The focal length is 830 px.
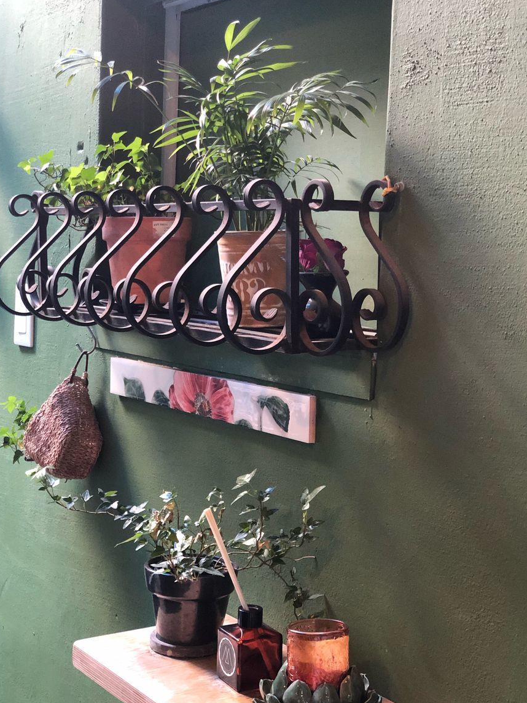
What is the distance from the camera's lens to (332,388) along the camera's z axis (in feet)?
3.61

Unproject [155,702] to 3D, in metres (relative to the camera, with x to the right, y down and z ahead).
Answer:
(-0.13, 0.43, 1.01)

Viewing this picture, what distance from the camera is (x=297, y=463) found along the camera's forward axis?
3.86 feet

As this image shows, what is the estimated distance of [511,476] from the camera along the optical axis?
2.90ft

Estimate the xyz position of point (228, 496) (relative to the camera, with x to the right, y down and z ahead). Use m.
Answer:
(-0.06, 0.23, 1.31)

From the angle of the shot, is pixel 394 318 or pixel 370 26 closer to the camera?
pixel 394 318

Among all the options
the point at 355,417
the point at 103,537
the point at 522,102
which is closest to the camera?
the point at 522,102

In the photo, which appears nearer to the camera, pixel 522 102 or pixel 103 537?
pixel 522 102

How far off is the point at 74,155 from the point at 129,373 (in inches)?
18.5

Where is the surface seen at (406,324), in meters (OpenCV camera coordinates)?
(0.17, -0.03, 1.00)

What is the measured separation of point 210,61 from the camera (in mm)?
1468

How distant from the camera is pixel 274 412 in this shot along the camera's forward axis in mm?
1189

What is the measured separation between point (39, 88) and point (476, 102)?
45.1 inches

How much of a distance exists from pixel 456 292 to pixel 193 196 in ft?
1.16

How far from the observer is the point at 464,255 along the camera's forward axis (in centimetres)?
93

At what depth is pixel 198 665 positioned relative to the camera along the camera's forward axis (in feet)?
3.70

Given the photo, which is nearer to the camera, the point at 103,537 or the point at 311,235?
the point at 311,235

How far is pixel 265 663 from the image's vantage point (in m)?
1.05

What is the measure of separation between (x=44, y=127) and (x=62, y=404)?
23.9 inches

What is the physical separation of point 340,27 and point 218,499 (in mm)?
756

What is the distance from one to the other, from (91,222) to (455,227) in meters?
0.77

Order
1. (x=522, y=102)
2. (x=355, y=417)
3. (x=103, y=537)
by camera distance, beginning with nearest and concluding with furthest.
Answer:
(x=522, y=102)
(x=355, y=417)
(x=103, y=537)

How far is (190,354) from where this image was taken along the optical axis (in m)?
1.37
